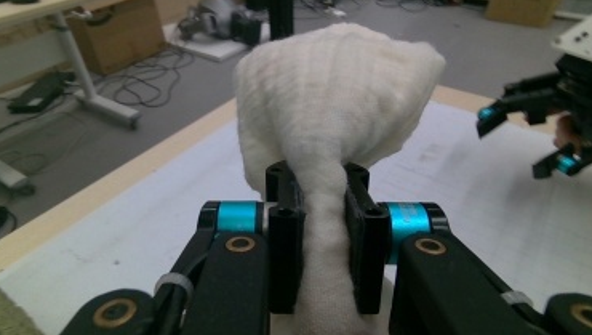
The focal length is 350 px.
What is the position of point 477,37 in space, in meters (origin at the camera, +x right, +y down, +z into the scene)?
(1.281, -0.917, 2.519)

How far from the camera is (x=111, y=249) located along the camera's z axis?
0.37 m

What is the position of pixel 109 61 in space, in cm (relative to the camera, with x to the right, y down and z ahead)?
(-117.8, -66.6, 214.0)

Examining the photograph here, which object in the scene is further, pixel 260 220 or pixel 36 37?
pixel 36 37

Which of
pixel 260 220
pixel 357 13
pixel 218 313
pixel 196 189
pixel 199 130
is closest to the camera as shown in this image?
pixel 218 313

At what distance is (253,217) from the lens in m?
0.08

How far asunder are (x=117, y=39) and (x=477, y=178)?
2301 millimetres

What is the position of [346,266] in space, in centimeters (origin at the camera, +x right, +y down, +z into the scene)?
(1.2, 2.5, 8.6)

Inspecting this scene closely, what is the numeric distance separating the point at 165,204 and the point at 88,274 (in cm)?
11.4

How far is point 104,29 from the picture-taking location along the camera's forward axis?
6.684 ft

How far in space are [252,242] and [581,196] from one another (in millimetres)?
505

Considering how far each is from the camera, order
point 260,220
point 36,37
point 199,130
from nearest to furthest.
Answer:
point 260,220 < point 199,130 < point 36,37

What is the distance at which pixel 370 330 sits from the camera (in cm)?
8.0

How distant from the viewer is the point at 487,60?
2.24 metres

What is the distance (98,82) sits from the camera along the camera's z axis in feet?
6.81

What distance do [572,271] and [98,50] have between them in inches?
94.22

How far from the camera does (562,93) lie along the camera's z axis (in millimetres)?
372

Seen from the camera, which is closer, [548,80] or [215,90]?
[548,80]

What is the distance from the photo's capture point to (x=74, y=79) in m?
2.06

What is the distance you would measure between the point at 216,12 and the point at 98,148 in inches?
52.13

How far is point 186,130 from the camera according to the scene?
562mm

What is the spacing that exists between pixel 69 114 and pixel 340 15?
2.18 meters

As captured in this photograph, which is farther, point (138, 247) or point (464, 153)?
point (464, 153)
